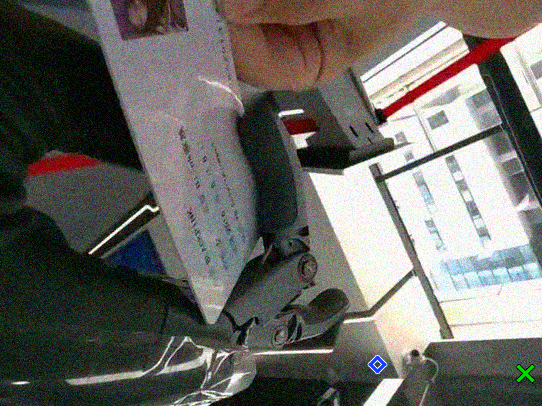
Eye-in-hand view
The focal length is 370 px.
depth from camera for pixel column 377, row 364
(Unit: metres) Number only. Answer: 3.25
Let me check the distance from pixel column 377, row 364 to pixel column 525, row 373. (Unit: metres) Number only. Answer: 1.25
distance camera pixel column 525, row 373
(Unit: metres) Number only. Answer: 3.03
